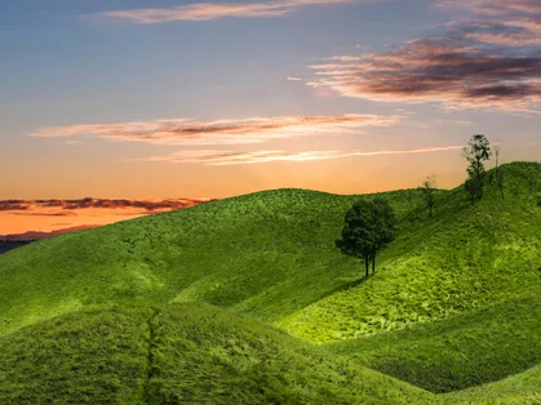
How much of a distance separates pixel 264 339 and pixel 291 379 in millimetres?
6130

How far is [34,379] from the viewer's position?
4839 cm

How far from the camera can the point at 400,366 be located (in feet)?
247

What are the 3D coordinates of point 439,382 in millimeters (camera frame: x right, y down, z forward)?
(15438, 16453, 71221)

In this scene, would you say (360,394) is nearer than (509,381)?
Yes

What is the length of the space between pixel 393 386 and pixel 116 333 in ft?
61.8

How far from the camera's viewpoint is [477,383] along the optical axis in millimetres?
70829

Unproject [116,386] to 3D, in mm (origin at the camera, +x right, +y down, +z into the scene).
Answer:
(-9166, 10996, 47355)

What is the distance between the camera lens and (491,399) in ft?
134

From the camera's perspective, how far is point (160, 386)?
47370mm

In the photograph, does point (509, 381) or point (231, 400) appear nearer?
point (231, 400)

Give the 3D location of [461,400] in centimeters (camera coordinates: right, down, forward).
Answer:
(1148, 1191, 4678)

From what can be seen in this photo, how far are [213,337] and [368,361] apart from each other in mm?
28737

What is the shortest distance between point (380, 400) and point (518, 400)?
39.8ft

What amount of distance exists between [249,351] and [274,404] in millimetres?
6440

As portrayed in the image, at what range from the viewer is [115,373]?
48632 millimetres

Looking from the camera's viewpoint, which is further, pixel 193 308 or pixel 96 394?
pixel 193 308

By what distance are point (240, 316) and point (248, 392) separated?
13.0m

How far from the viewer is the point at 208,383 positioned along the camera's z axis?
4775 cm

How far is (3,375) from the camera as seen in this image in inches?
1942

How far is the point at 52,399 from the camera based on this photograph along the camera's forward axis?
46490 millimetres
